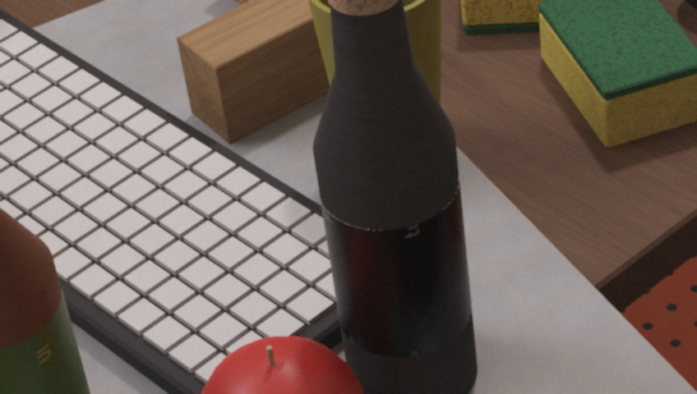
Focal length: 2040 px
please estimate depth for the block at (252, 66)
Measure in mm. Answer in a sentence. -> The camera is 1067 mm from the block at (252, 66).
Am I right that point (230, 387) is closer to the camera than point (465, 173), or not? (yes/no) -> yes
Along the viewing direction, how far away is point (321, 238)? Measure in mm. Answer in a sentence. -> I'd estimate 997 mm.
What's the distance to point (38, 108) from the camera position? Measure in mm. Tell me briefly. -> Somewhere near 1106 mm.
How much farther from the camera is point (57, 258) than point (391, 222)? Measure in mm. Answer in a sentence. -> That's about 162 mm.
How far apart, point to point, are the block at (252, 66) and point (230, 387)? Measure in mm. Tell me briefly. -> Straight line: 255 mm.
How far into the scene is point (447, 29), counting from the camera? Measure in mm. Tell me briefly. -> Roughly 1145 mm.
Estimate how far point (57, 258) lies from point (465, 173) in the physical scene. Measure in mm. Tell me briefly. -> ~212 mm
